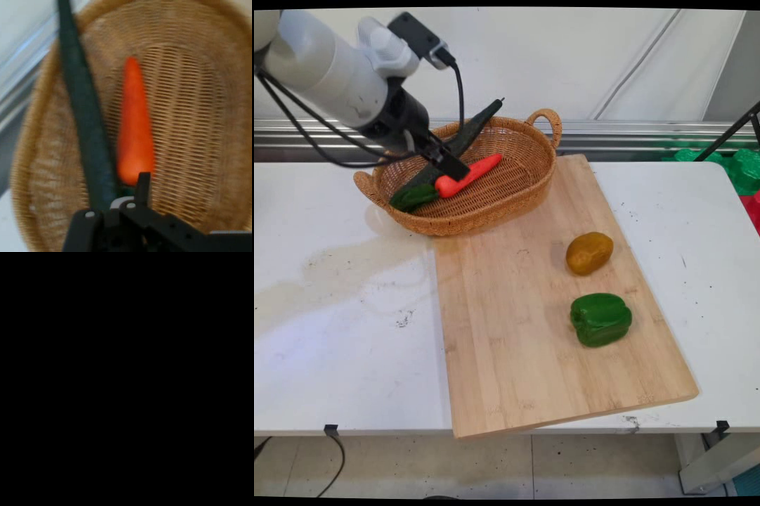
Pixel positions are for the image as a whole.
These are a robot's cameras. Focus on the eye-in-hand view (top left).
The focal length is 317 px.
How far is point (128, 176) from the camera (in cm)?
34.9
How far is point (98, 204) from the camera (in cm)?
33.0
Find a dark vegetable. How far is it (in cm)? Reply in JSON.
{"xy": [85, 115], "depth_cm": 35.8}
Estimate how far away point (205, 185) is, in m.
0.371
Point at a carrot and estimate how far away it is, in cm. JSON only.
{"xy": [134, 132], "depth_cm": 37.2}
